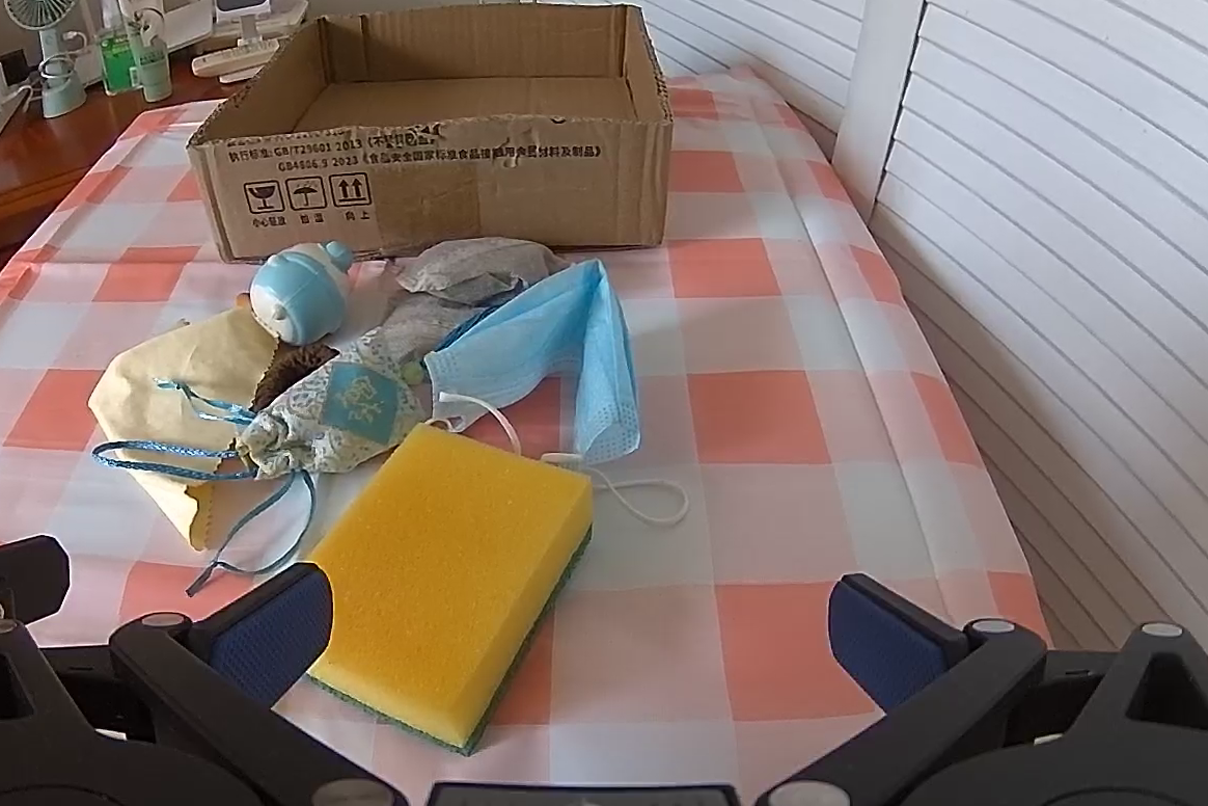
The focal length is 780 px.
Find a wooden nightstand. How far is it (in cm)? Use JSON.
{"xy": [18, 179], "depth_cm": 60.8}
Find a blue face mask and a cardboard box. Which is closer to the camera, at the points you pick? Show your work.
Blue face mask: at (566, 324), depth ≈ 29.8 cm
Cardboard box: at (387, 132), depth ≈ 34.9 cm
Compare the depths: 29.8 < 34.9
Closer: blue face mask
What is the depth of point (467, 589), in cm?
22.3
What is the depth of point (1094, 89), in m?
0.32
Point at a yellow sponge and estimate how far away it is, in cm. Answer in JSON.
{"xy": [444, 563], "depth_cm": 22.9}
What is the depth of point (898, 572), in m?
0.26
